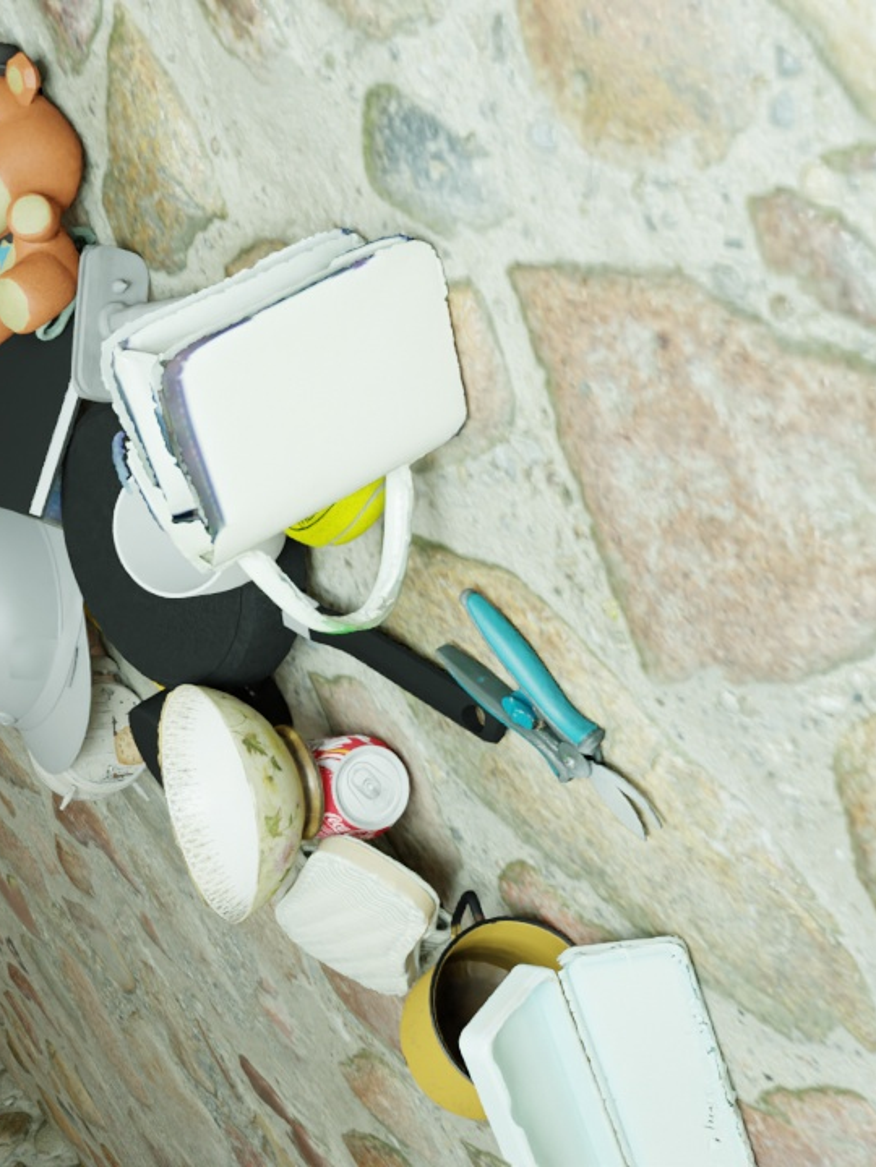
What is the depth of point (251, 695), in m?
0.983
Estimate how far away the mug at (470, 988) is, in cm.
86.5
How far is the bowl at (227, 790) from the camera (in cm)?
89.0
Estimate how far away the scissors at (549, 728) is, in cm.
73.8
